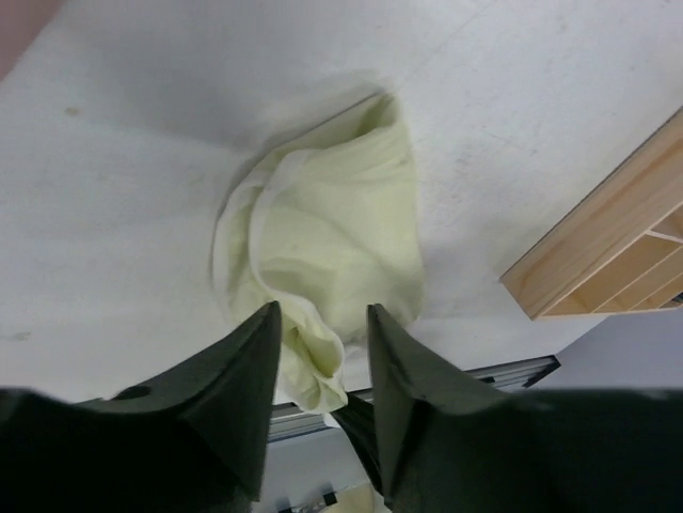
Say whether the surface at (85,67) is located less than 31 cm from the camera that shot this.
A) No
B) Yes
B) Yes
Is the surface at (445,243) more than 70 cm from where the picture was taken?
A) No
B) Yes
A) No
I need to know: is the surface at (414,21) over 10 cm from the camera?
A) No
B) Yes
B) Yes
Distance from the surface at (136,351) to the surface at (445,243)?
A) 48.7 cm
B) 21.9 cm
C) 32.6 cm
B) 21.9 cm
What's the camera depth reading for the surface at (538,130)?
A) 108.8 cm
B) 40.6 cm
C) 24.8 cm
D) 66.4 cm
C) 24.8 cm
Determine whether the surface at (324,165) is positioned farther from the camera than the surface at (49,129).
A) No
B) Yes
B) Yes
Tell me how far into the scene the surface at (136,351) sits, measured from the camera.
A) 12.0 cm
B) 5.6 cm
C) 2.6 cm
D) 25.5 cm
D) 25.5 cm
